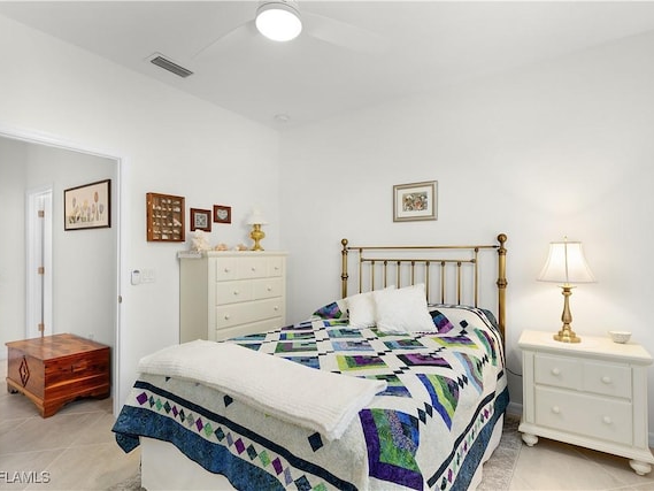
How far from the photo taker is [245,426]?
1.45m

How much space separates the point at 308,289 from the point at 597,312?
2.56 meters

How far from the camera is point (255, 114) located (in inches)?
149

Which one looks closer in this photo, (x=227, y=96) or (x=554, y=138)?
(x=554, y=138)

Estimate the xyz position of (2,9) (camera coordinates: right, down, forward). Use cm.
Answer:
(-194, -141, 223)

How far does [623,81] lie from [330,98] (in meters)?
2.23

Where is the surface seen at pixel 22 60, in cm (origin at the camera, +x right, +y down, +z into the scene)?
(-193, -117, 235)

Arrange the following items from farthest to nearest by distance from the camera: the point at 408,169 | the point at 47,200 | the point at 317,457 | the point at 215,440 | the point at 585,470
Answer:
the point at 47,200 → the point at 408,169 → the point at 585,470 → the point at 215,440 → the point at 317,457

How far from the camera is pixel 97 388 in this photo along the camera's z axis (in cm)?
318

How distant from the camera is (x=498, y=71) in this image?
284 cm

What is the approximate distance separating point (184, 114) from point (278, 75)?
3.18ft

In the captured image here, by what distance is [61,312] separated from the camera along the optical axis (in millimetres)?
4012

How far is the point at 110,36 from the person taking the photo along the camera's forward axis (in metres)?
2.47

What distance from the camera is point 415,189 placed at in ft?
10.7

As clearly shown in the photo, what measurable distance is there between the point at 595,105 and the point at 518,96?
0.52 m

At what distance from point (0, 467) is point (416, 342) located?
8.50 ft

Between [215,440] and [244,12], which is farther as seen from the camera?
[244,12]

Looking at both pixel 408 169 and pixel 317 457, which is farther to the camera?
pixel 408 169

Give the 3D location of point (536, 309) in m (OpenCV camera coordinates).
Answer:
(1.58, 0.49, 2.68)

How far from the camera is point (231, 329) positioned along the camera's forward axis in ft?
10.3

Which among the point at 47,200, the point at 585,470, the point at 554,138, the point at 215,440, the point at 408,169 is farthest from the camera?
the point at 47,200

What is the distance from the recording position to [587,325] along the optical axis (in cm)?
249

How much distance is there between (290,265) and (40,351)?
2321 millimetres
